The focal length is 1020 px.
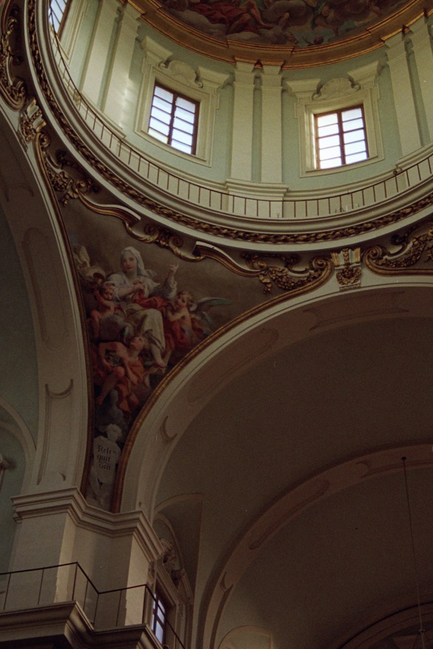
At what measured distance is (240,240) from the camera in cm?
1417

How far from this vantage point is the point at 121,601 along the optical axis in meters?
11.7

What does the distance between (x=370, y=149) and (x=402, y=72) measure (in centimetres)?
154

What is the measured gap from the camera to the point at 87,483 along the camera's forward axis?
41.4 ft

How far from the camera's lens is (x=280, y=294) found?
45.9 feet

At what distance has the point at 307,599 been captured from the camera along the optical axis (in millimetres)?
17169

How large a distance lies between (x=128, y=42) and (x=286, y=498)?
7.64 meters

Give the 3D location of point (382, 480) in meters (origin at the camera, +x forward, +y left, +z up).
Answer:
(16.37, -2.65, -2.49)

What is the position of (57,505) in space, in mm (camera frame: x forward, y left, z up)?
(12180, 1905, -2169)

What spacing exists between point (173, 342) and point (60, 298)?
1672 millimetres

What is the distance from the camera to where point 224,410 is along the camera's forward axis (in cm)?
1449

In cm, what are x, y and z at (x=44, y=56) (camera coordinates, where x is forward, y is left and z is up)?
(1265, 215, 335)

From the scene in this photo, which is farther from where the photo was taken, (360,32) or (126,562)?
(360,32)

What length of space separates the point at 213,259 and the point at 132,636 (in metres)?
5.36

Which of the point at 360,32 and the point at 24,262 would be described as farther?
the point at 360,32

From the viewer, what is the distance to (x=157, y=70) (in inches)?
648

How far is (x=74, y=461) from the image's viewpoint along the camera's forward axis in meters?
12.6

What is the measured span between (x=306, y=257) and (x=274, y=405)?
2.24 metres

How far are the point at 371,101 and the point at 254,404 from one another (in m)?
5.41

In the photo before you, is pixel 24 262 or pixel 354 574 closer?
pixel 24 262

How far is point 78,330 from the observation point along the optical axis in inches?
524
